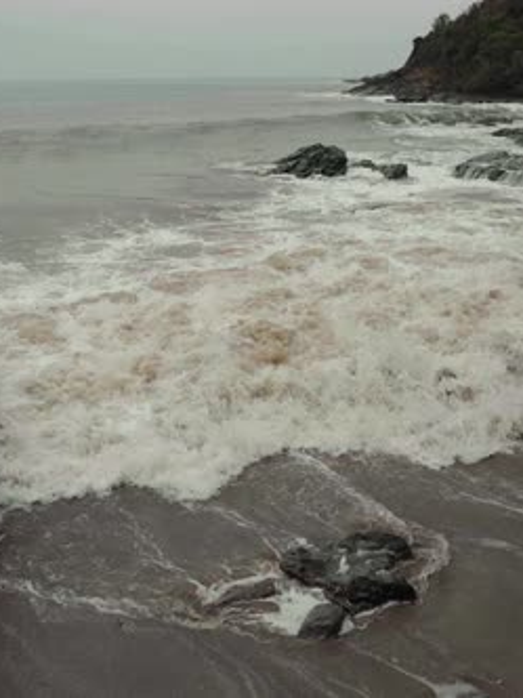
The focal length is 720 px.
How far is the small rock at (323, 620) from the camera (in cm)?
541.0
